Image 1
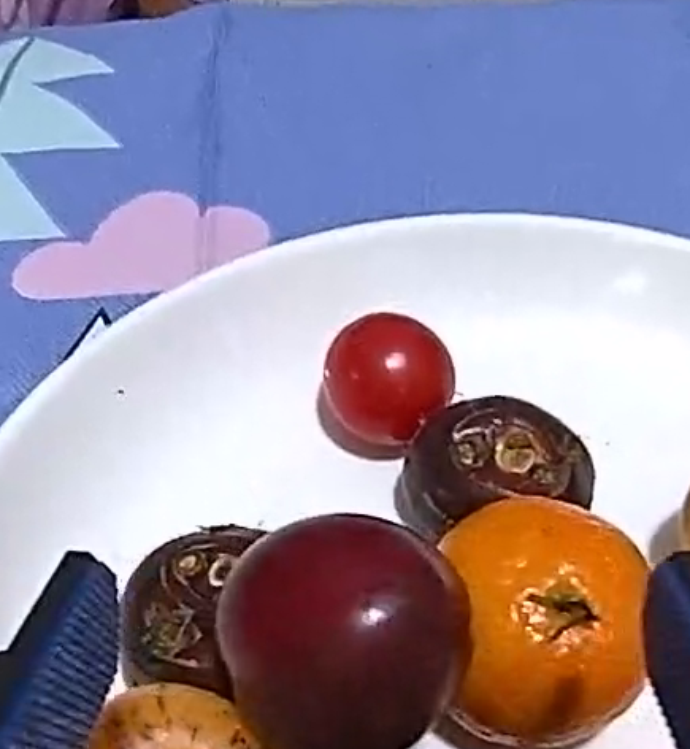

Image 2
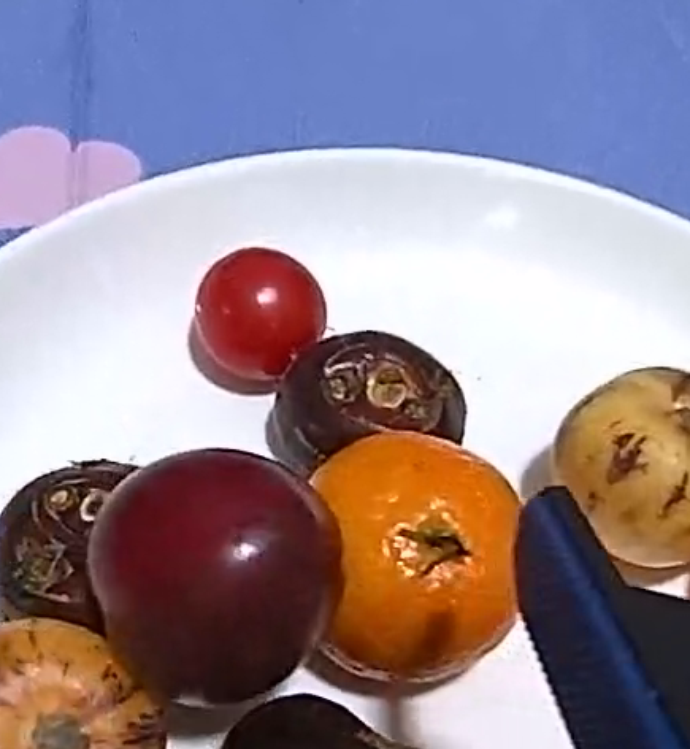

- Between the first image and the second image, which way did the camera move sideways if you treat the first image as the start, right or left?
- right
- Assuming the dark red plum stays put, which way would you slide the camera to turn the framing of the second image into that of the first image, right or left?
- left
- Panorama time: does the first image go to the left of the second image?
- yes
